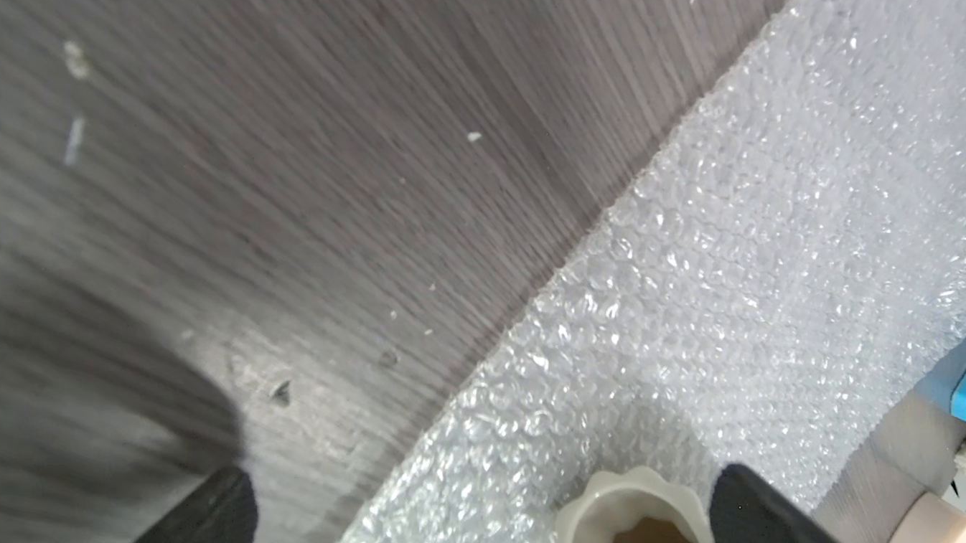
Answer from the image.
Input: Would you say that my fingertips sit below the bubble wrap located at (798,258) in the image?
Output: yes
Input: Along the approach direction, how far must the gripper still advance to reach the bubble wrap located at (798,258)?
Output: 0.104 m
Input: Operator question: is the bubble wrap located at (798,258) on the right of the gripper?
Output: yes
